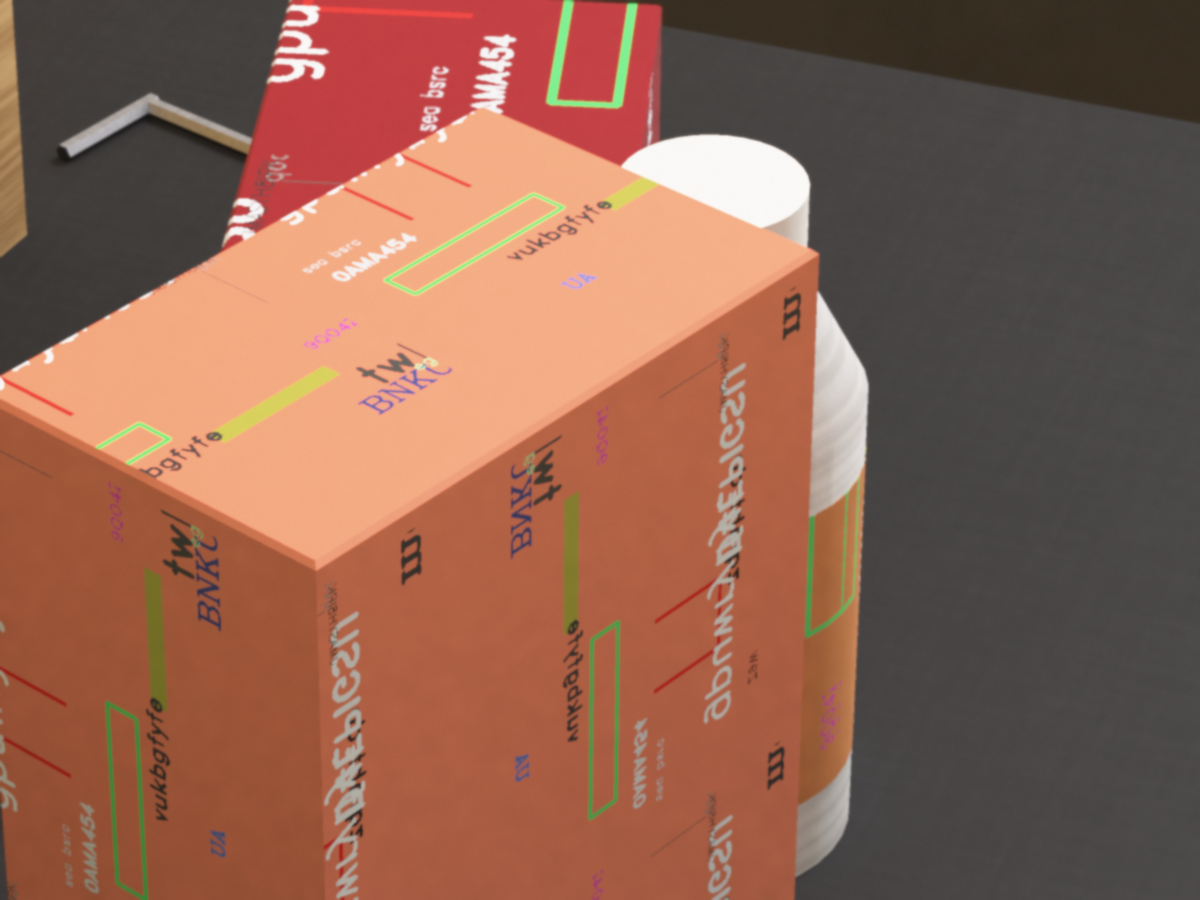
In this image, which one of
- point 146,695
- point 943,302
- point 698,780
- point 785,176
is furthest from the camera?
point 943,302

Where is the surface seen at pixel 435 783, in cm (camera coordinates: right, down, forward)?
(-2.2, 4.5, 66.0)

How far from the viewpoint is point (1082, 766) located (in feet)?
2.768

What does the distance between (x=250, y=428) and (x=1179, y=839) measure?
0.788 ft

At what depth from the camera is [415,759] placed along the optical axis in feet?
2.146

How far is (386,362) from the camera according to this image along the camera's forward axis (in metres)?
0.660

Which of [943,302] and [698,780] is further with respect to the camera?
[943,302]

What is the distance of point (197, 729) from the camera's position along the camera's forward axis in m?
0.652

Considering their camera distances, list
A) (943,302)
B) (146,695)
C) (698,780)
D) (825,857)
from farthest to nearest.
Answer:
(943,302)
(825,857)
(698,780)
(146,695)

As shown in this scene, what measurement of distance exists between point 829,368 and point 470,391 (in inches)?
5.22

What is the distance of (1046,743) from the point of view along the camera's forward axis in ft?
2.786

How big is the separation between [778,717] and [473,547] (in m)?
0.093

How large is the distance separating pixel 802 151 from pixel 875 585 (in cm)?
15.5

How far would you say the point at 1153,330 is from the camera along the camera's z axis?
96.1 cm

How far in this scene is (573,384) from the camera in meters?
0.656

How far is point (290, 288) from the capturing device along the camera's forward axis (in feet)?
2.216

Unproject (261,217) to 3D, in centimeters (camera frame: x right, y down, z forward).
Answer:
(-5.8, -4.0, 85.5)

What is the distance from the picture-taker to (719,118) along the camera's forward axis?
1029 mm

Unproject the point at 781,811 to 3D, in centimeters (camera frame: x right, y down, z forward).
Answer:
(2.7, 5.4, 73.6)

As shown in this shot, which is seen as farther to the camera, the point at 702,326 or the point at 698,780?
the point at 698,780

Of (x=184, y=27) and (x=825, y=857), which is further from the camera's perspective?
(x=184, y=27)

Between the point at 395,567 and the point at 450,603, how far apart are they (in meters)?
0.015

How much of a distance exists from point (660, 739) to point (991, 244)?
0.306 metres
